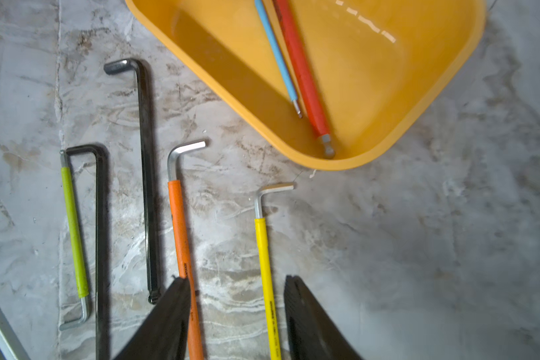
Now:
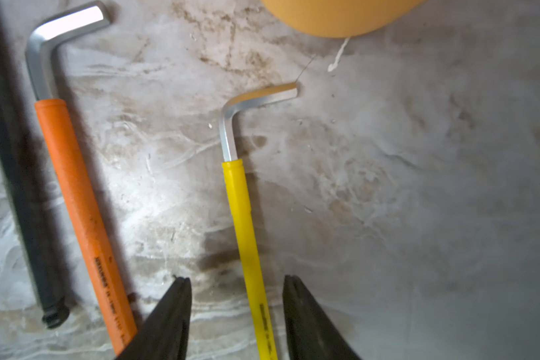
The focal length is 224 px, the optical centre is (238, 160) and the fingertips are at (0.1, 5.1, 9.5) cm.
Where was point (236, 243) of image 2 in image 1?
[259, 265]
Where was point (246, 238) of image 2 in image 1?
[265, 262]
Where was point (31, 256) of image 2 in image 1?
[150, 259]
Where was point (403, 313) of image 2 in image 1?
[355, 320]
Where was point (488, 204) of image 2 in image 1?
[399, 256]
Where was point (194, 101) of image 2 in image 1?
[242, 186]
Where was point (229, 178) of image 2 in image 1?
[257, 227]
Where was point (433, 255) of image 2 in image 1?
[370, 284]
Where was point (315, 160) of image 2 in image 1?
[303, 222]
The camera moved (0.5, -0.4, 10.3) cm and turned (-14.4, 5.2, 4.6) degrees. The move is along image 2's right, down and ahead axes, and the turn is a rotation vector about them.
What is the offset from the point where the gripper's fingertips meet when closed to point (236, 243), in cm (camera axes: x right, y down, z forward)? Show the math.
Match in image 1: (259, 265)
Lens distortion: small, but non-square pixels can throw off triangulation
Depth ≈ 10.8 cm
Right of the camera ≈ -0.1 cm
Down from the camera ≈ 3.7 cm
From the fingertips = (right, down, depth) − fingertips = (-0.1, 3.7, 10.8) − (0.1, 5.1, 9.5) = (-0.2, -1.4, 1.3) cm
Would closing now pinch that exact spot? no
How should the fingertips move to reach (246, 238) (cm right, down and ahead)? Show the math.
Match in image 1: (265, 262)
Lens distortion: small, but non-square pixels can throw off triangulation
Depth ≈ 9.9 cm
Right of the camera ≈ 0.4 cm
Down from the camera ≈ 3.2 cm
From the fingertips = (right, down, depth) − fingertips = (0.4, 3.2, 9.9) − (0.1, 5.1, 9.5) = (0.3, -1.9, 0.4) cm
Would closing now pinch that exact spot? maybe
